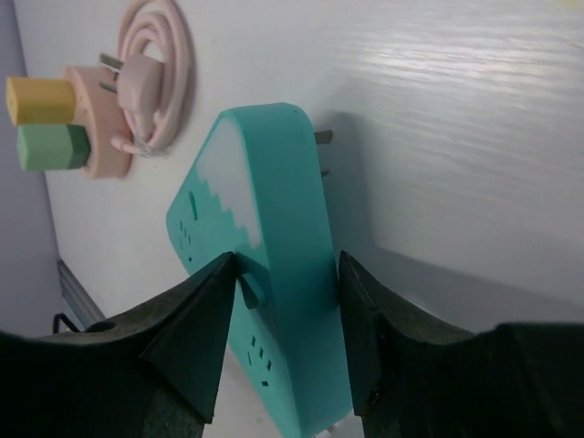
Horizontally, the yellow cube is offset from the gripper to the left.
The distance from the fingertips to the teal mountain-shaped power strip is thirty-nine millimetres.
The along-axis distance from the fingertips to the yellow cube works out to one hundred seventy-one millimetres.
